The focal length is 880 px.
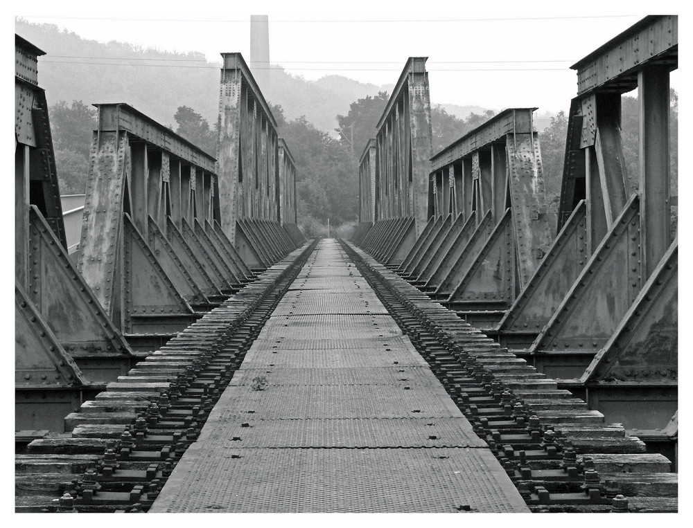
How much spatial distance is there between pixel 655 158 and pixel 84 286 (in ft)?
15.6

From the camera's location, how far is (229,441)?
14.7 ft

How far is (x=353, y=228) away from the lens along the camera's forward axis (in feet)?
228

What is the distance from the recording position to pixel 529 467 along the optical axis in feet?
13.1

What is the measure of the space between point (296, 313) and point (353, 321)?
1.05 metres

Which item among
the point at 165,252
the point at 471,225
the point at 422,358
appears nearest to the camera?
the point at 422,358

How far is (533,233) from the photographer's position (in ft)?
33.6

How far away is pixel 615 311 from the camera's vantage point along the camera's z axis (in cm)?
721

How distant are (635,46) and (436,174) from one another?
11.6 meters

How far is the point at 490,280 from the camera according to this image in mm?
11211

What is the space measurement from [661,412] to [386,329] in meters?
3.29

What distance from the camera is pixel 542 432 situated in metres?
4.65

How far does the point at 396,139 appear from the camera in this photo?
94.9 feet

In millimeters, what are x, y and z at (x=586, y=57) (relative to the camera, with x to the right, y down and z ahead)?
(2060, -1777, 7543)

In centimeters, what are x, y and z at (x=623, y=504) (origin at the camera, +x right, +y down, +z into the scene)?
(110, 96, 348)

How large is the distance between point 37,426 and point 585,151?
5341mm

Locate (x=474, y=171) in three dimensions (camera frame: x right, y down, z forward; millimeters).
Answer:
(1870, -1358, 12859)

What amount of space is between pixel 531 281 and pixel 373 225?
30.3 metres

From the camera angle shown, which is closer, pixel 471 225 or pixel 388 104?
pixel 471 225

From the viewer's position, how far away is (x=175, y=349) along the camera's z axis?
7.46 m

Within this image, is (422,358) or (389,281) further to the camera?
(389,281)

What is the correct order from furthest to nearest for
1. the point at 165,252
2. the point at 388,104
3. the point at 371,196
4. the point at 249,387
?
the point at 371,196 > the point at 388,104 > the point at 165,252 > the point at 249,387

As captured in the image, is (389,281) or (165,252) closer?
(165,252)
